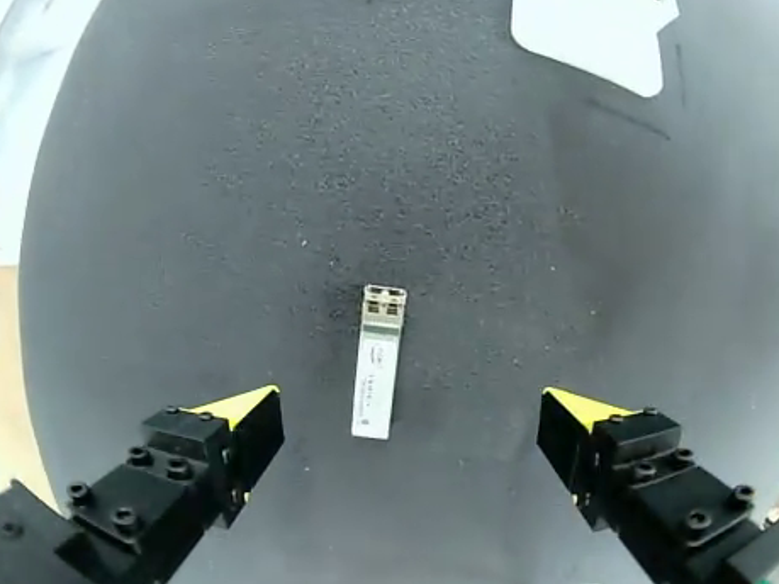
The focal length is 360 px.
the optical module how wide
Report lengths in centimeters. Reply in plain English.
In reality, the optical module is 1.5 centimeters wide.
